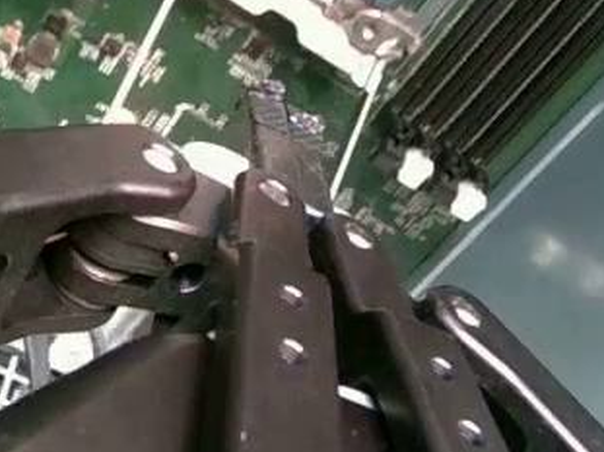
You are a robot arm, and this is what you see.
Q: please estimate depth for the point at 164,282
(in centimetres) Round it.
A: 11 cm.
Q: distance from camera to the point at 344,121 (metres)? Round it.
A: 0.23 m.
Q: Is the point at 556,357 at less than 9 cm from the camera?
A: No.
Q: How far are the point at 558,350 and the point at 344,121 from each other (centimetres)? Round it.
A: 9 cm.
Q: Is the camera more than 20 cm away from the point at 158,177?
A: No.
